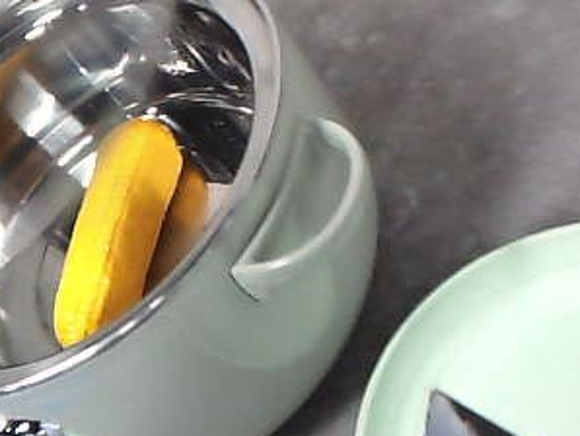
the point at x=176, y=6 z-depth	44.5 centimetres
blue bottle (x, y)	no blue bottle in view
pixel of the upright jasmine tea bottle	not found
3D dist the point at x=16, y=236 to the point at x=522, y=201	26.5 centimetres
